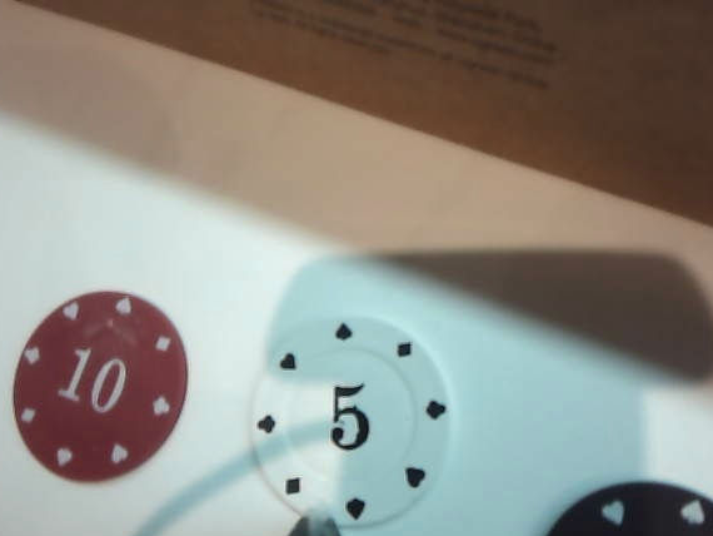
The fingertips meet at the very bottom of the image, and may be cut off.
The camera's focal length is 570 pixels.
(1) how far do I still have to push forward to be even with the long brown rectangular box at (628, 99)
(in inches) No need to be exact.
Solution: 1 inch
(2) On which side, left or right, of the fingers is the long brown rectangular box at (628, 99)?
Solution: right
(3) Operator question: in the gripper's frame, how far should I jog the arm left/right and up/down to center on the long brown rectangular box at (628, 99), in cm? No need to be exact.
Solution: right by 4 centimeters, up by 6 centimeters
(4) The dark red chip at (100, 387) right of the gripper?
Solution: no
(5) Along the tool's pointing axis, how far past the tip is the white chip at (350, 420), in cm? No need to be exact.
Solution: 2 centimeters
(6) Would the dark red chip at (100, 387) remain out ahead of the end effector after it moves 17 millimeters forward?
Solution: yes
